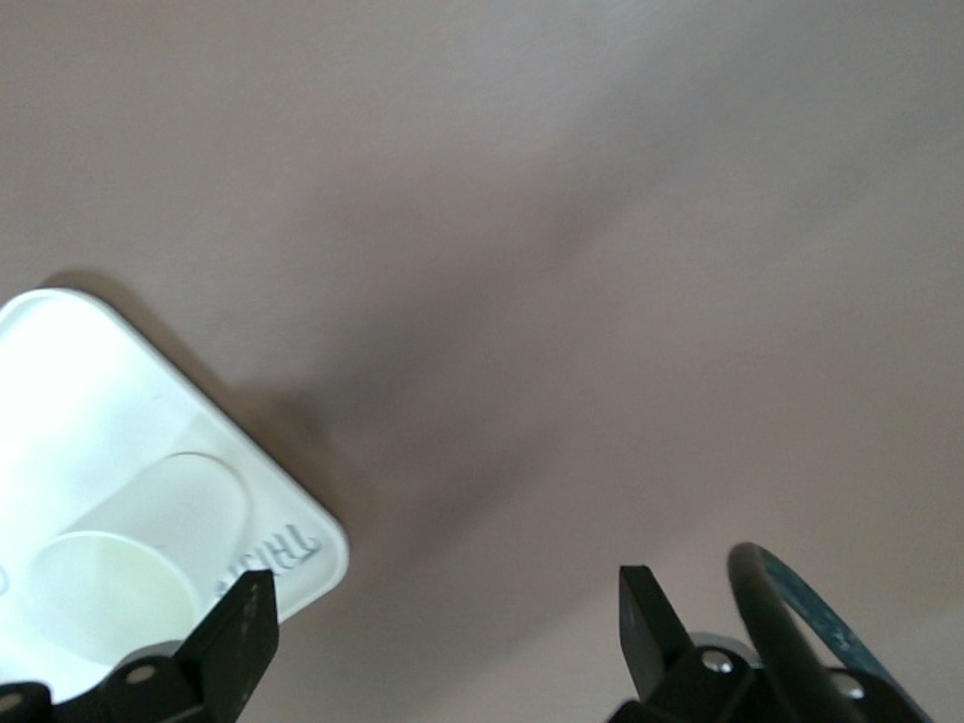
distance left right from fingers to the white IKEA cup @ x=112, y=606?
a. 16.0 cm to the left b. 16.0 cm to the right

a

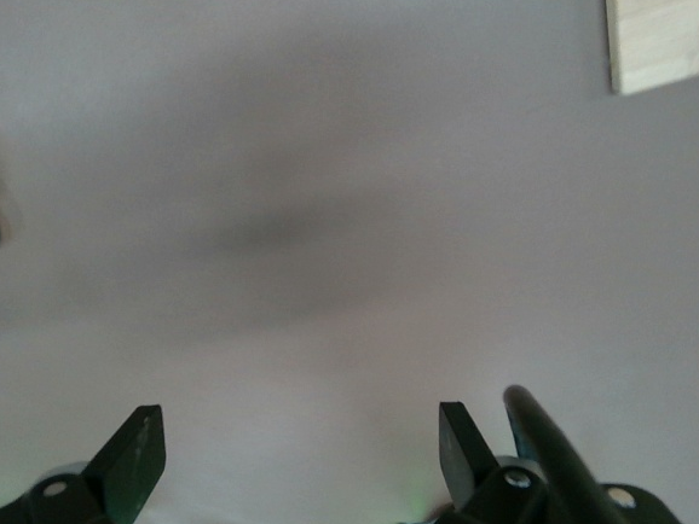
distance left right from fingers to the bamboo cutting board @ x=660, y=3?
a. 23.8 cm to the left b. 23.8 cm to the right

b

